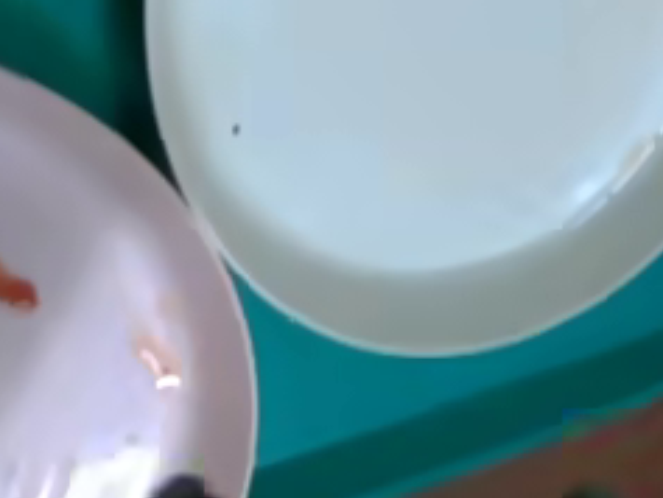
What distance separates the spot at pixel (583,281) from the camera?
~272 millimetres.
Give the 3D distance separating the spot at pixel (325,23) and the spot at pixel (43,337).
~97 millimetres.
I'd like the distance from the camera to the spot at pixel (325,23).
~211 millimetres.
